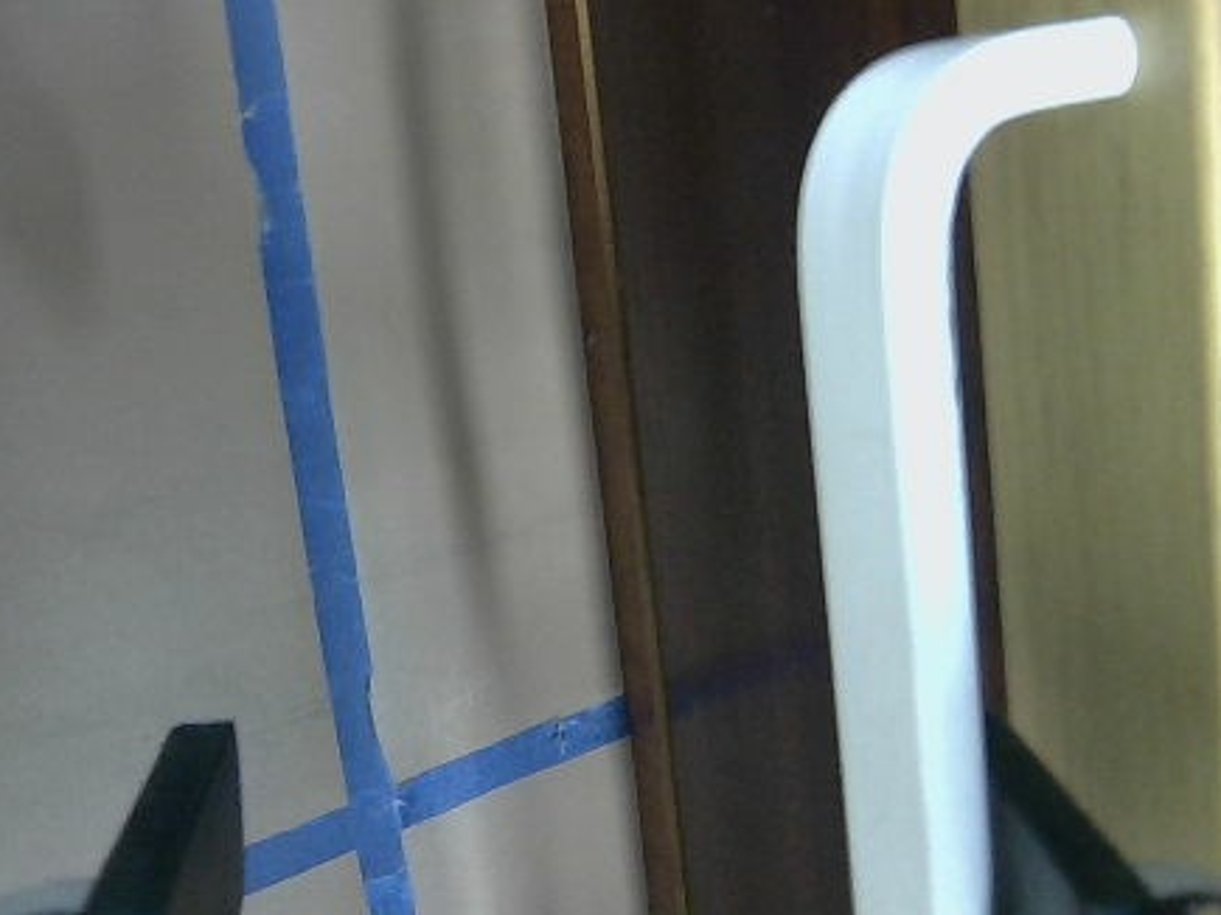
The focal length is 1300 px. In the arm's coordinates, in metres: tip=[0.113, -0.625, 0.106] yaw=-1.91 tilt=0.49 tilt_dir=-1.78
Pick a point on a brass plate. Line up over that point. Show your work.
Brass plate: at (1098, 318)
Where the gripper would land: (286, 563)
Error right in the picture ≈ 0.049 m
Error up in the picture ≈ 0.054 m
Picture right, in the arm's axes = (cos(yaw), sin(yaw)) = (cos(-1.91), sin(-1.91)) = (-0.333, -0.943)
Picture up, in the arm's axes = (-sin(yaw), cos(yaw)) = (0.943, -0.333)
Move = error right · picture right + error up · picture up = 0.049 · (-0.333, -0.943) + 0.054 · (0.943, -0.333) = (0.035, -0.064) m
Target = tip + move = (0.113, -0.625) + (0.035, -0.064) = (0.148, -0.689) m
Length of the move = √(0.035² + (-0.064)²) = 0.073 m
Lined up to begin with (within 0.02 m)? 0.073 ≥ 0.02, so no
